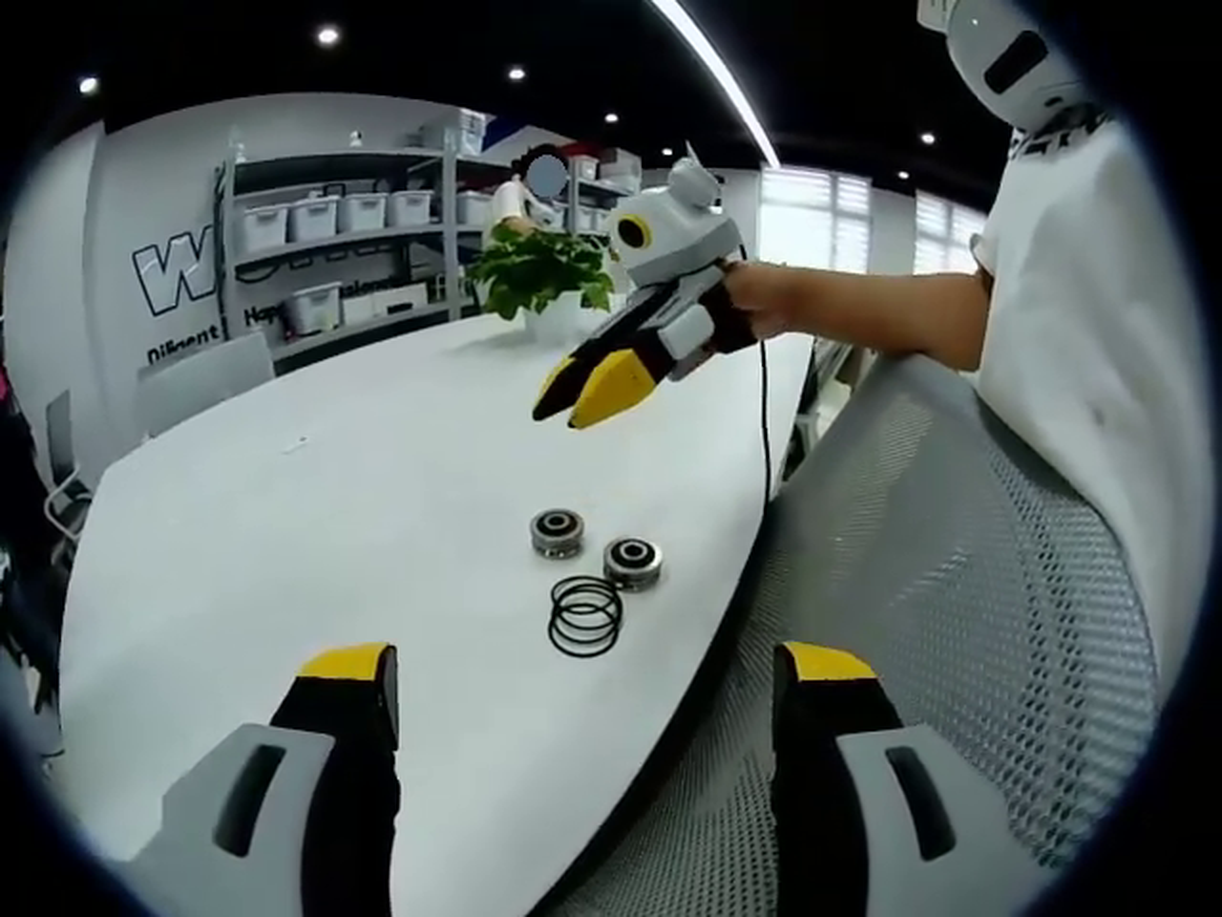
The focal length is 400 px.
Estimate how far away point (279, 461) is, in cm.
43.6
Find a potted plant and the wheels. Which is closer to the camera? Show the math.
Potted plant: at (541, 268), depth ≈ 83.8 cm
Wheels: at (560, 535), depth ≈ 29.4 cm
Depths: 29.4 < 83.8
Closer: wheels
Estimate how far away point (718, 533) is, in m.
0.324
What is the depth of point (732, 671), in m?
0.221
